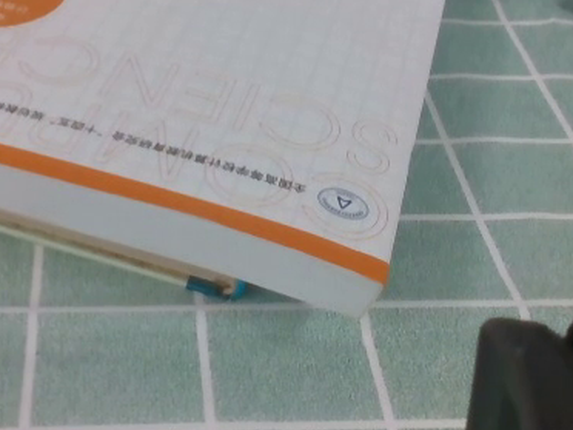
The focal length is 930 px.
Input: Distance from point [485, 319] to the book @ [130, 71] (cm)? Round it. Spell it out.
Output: Thirteen centimetres
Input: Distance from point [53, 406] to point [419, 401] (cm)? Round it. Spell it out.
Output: Ten centimetres
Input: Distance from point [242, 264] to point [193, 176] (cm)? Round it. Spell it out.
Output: Three centimetres
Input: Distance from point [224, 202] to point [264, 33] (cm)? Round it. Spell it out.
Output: Nine centimetres
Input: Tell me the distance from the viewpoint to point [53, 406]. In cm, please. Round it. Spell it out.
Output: Twenty-five centimetres
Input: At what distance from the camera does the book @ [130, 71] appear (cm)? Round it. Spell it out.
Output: Twenty-nine centimetres
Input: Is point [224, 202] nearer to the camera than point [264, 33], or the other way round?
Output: Point [224, 202]
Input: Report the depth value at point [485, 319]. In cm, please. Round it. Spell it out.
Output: Twenty-nine centimetres
